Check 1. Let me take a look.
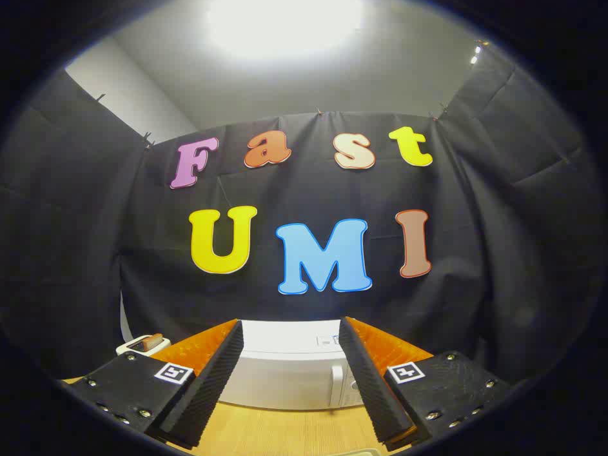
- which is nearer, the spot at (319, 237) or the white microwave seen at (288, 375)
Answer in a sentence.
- The white microwave seen at (288, 375) is nearer.
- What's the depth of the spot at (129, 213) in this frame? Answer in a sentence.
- It's 814 mm away.
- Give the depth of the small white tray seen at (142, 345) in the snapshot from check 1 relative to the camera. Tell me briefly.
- Around 378 mm.
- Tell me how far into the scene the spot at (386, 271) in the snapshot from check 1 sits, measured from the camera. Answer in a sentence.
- The spot at (386, 271) in the snapshot from check 1 sits about 737 mm away.
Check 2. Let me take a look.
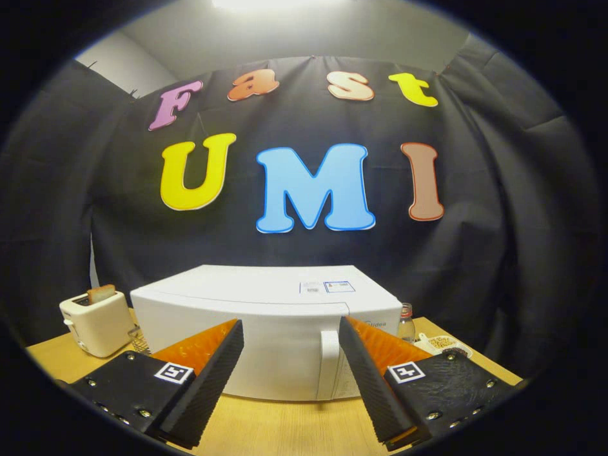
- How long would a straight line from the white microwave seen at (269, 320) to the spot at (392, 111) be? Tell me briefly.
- Estimated: 855 mm.
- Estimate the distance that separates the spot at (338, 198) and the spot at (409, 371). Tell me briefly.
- Just about 566 mm.
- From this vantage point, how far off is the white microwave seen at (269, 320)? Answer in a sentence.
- The depth is 226 mm.
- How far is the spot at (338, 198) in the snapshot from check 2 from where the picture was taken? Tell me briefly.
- 599 mm.
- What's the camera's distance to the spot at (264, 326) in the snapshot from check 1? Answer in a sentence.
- It's 588 mm away.
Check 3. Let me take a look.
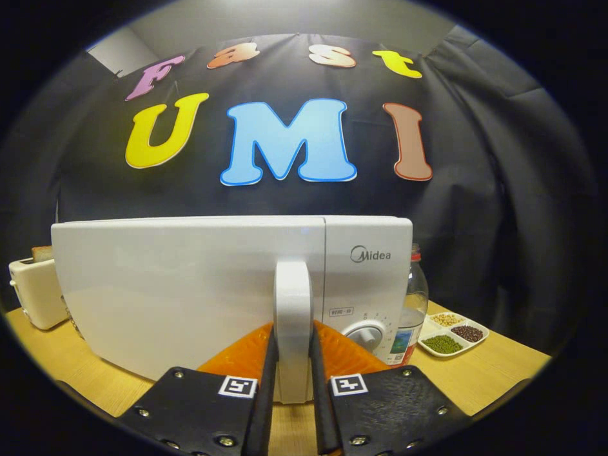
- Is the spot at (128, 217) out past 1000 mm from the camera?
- no
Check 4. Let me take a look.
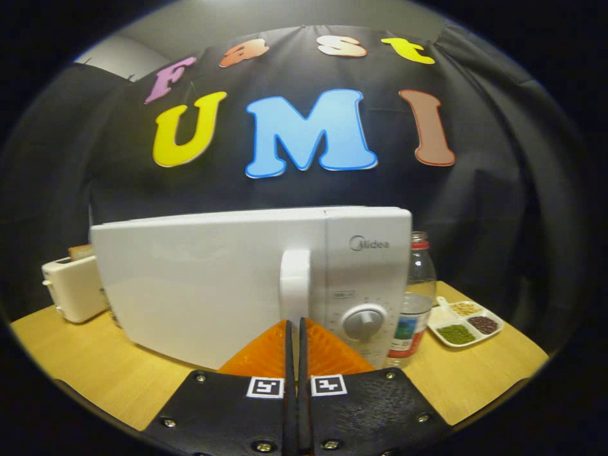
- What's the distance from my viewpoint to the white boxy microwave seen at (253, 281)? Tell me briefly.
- About 165 mm from the camera.
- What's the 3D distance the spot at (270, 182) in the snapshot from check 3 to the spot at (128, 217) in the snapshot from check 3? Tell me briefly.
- Roughly 453 mm in a straight line.
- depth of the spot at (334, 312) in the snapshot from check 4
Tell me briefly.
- Looks like 169 mm.
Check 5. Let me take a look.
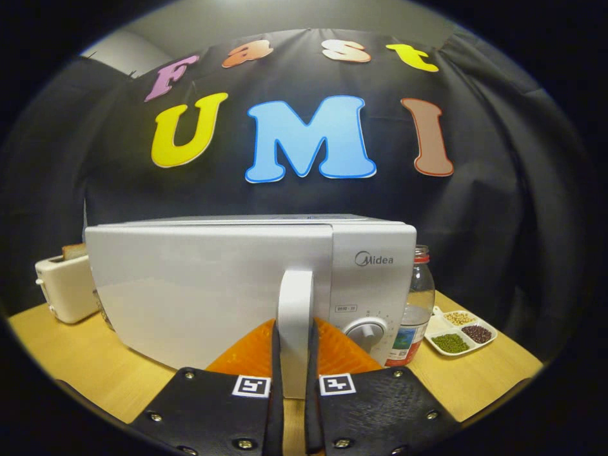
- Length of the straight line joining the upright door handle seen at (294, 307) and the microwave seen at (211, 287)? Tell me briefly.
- Roughly 78 mm in a straight line.
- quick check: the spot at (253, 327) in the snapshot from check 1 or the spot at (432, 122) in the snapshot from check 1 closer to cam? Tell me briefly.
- the spot at (253, 327) in the snapshot from check 1
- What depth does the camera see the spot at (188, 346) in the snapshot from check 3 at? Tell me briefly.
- Roughly 128 mm from the viewpoint.
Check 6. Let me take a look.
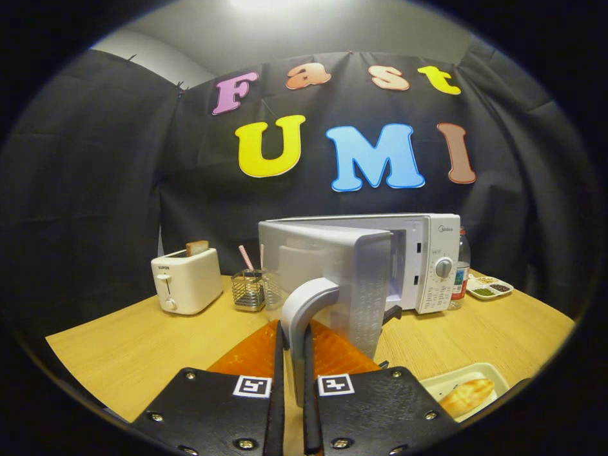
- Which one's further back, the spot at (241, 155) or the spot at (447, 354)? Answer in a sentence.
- The spot at (241, 155) is farther.
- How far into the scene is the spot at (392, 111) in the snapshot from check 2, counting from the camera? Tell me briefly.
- Estimated at 641 mm.
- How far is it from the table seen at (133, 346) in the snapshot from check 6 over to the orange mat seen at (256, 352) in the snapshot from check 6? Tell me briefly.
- About 372 mm.
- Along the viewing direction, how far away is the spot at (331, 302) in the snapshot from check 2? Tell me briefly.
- Depth: 260 mm.
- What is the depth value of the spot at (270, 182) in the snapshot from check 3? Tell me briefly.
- 508 mm or so.
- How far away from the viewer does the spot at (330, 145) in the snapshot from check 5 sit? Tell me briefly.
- 513 mm from the camera.
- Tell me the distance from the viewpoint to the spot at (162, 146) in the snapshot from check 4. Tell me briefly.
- Roughly 562 mm from the viewpoint.
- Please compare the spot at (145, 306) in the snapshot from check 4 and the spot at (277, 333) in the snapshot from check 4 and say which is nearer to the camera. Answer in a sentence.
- The spot at (277, 333) in the snapshot from check 4 is closer to the camera.
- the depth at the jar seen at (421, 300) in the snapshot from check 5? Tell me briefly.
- Maybe 194 mm.
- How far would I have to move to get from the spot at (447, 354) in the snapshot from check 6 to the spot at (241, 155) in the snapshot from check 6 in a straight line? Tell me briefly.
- 970 mm or so.
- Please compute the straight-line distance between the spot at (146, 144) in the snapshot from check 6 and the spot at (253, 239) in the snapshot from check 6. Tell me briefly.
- About 801 mm.
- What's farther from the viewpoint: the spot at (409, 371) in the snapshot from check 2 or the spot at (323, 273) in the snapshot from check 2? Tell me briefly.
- Farther: the spot at (323, 273) in the snapshot from check 2
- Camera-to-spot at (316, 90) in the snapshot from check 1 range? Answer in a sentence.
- It's roughly 1803 mm from the lens.
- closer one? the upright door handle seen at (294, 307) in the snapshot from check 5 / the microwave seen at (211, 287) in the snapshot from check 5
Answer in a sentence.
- The upright door handle is in front.
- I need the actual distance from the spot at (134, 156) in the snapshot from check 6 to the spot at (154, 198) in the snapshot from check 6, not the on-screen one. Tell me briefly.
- Straight line: 275 mm.
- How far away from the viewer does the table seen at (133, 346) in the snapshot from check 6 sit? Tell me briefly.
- Depth: 236 mm.
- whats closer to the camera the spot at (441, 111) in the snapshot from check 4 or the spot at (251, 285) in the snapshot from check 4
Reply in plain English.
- Looks like the spot at (251, 285) in the snapshot from check 4.
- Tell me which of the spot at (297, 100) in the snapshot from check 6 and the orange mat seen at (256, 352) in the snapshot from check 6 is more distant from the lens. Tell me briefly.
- The spot at (297, 100) in the snapshot from check 6.
